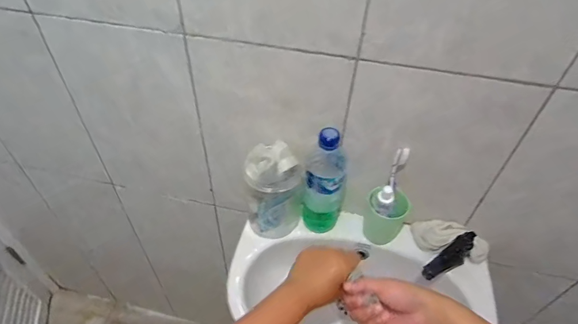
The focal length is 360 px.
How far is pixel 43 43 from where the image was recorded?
1.932 ft

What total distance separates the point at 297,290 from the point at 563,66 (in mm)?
411

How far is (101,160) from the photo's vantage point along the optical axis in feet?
2.54

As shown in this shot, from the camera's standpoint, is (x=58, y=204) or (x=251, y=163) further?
(x=58, y=204)

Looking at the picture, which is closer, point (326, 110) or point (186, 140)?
point (326, 110)

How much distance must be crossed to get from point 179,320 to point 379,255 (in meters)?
0.92

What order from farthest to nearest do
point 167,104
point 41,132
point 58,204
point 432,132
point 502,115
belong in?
point 58,204
point 41,132
point 167,104
point 432,132
point 502,115

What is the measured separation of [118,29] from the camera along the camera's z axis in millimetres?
538

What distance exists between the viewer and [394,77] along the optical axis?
0.50 meters

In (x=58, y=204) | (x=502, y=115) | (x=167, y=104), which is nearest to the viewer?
(x=502, y=115)

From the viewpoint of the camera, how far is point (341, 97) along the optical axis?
52.0 centimetres

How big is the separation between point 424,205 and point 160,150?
1.696ft

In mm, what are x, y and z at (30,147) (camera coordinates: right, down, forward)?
(-586, -32, 812)

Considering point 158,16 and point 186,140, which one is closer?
point 158,16

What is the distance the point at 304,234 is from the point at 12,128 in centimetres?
67.2

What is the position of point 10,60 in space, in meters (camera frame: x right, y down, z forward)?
(-0.492, -0.179, 0.632)

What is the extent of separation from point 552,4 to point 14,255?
1.53 m

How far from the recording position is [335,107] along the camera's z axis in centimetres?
53.1

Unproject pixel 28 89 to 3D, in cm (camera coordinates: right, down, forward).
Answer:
(-49.4, -13.7, 67.9)

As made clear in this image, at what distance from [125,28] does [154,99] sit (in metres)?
0.13

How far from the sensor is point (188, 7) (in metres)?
0.49

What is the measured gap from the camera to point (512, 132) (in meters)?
0.50

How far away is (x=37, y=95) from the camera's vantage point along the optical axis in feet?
2.25
